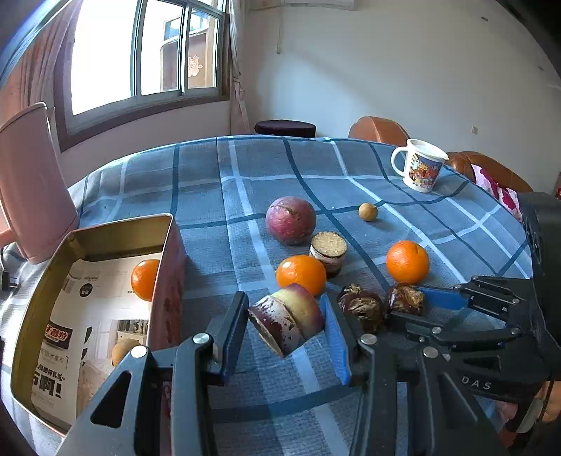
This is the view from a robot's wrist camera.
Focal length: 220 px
Measured from the camera, is the orange @ (302, 269) closer or farther than the small brown fruit @ (367, 211)?
closer

For the small brown fruit @ (367, 211) to end up horizontally centred in the image, which way sideways does it need to move?
left

Can you confirm whether the red round fruit @ (291, 217) is narrower than 3.4 cm? Reply YES or NO.
NO.

